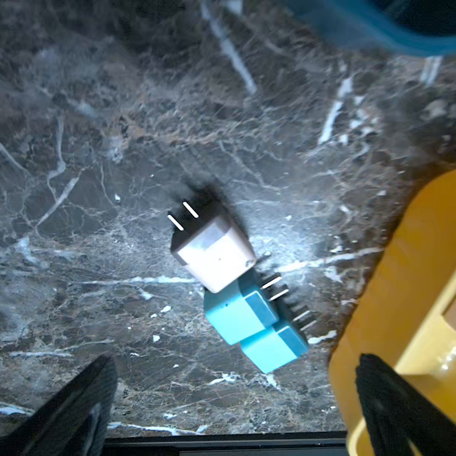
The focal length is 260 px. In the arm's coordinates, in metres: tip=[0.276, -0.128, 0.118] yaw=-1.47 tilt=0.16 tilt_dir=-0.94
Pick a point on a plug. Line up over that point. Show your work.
Plug: pixel (209, 244)
Where the gripper would land: (217, 259)
Error right in the picture ≈ -0.005 m
Error up in the picture ≈ 0.012 m
Picture right, in the arm's axes = (cos(yaw), sin(yaw)) = (cos(-1.47), sin(-1.47)) = (0.101, -0.995)
Picture up, in the arm's axes = (-sin(yaw), cos(yaw)) = (0.995, 0.101)
Move = error right × picture right + error up × picture up = -0.005 × (0.101, -0.995) + 0.012 × (0.995, 0.101) = (0.011, 0.006) m
Target = tip + move = (0.276, -0.128) + (0.011, 0.006) = (0.287, -0.122) m
Distance to move = √(0.011² + 0.006²) = 0.013 m
Already lined up (within 0.02 m)? 0.013 < 0.02, so yes
